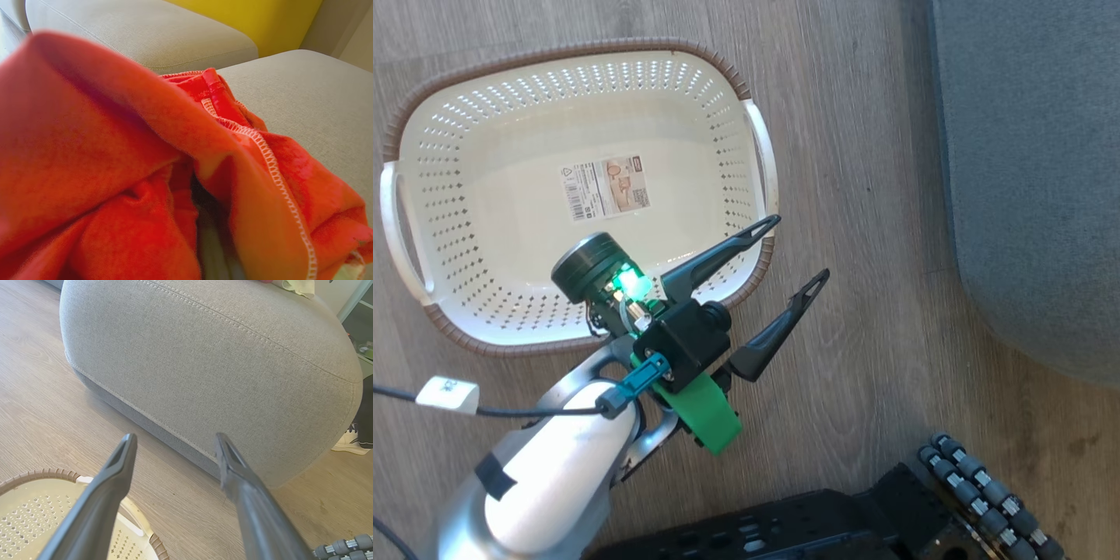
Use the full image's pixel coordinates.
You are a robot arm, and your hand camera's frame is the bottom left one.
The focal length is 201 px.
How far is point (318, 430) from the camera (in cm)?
27.5
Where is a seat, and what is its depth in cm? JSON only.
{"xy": [207, 356], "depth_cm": 28.9}
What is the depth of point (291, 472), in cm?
33.7
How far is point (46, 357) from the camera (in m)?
0.623
